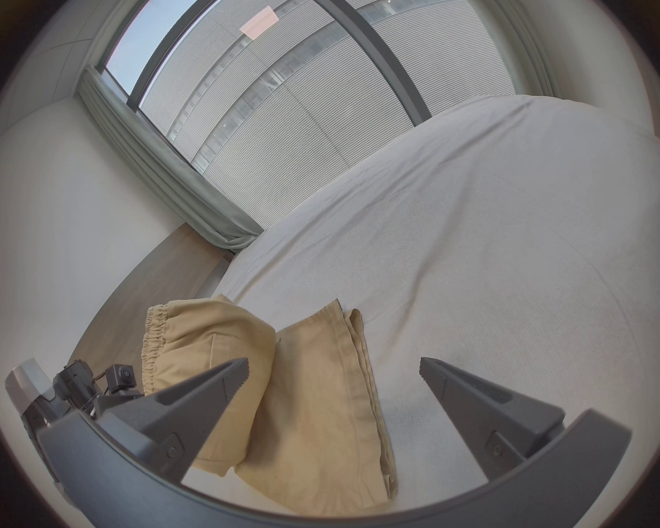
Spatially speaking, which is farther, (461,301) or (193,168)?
(193,168)

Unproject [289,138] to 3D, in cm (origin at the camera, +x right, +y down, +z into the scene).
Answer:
(-25.4, -78.2, 101.0)

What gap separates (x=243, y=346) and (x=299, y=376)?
0.10m

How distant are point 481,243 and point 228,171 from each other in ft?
4.69

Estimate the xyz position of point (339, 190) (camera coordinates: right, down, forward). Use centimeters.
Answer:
(3.8, -31.6, 76.5)

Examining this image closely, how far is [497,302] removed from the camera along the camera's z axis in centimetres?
13.8

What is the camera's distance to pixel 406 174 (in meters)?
0.45

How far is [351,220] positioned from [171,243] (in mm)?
1234

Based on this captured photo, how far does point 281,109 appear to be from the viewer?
902mm

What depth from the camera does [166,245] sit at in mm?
965

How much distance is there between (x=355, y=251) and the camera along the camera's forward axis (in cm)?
36.1

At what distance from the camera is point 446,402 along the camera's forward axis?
6.1 cm

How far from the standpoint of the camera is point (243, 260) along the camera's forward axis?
1039 mm

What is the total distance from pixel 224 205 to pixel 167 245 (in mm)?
477

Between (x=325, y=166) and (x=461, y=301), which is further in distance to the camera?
(x=325, y=166)

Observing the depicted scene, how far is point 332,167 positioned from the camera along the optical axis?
1.12 m

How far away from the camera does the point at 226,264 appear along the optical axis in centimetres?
136.7

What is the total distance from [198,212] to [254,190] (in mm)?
426

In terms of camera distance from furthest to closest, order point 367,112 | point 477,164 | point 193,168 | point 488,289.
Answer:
1. point 193,168
2. point 367,112
3. point 477,164
4. point 488,289

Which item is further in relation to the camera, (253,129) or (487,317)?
(253,129)

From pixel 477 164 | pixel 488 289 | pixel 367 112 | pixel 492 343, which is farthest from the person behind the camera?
pixel 367 112

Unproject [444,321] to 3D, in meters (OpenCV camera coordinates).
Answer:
(0.118, 0.059, 0.166)

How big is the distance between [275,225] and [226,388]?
1.21m
